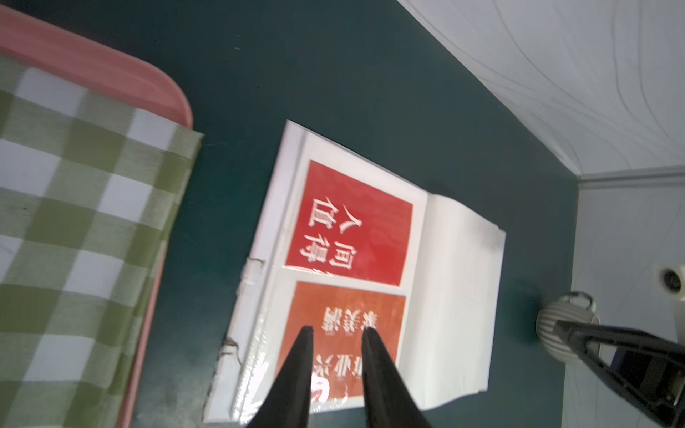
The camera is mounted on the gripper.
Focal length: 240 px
- How wide must the gripper open to fit around the red card? Use millimetres. Tell me briefly.
- Width-wise, the red card comes in at 91 mm.
- The red card and the pink tray: which one is nearer to the camera? Use a full sentence.
- Out of the red card and the pink tray, closest to the camera is the pink tray.
